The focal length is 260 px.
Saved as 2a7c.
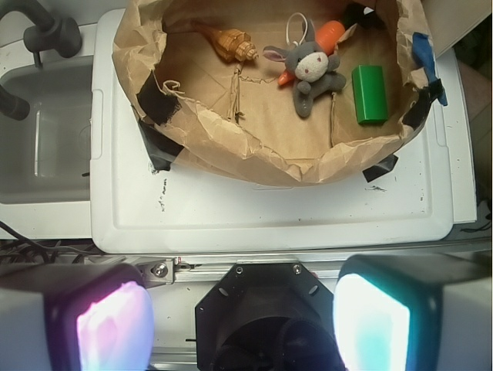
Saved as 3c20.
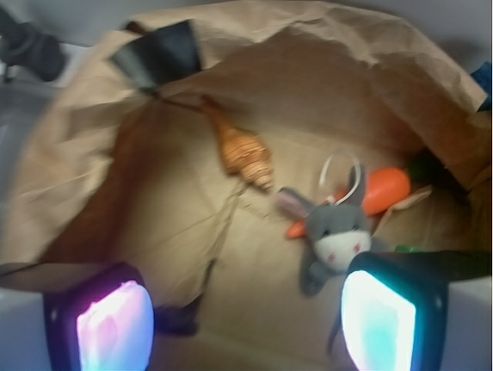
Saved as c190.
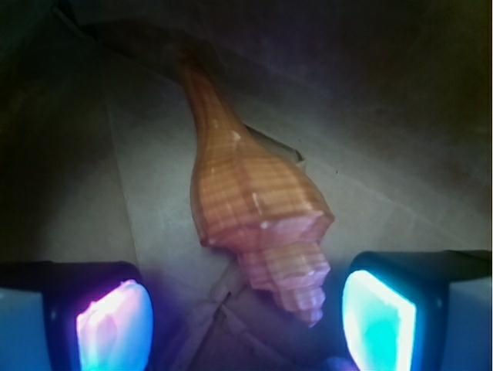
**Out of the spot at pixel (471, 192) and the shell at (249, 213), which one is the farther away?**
spot at pixel (471, 192)

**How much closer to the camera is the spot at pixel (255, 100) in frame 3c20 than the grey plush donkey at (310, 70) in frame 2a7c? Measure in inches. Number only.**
1.4

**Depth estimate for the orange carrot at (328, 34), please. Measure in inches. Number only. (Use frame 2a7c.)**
10.2

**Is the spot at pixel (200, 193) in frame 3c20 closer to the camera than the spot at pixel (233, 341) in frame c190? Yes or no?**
No.

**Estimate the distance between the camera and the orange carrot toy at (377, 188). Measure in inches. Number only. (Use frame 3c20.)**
6.8

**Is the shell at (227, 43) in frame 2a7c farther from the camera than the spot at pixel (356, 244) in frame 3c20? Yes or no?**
Yes.

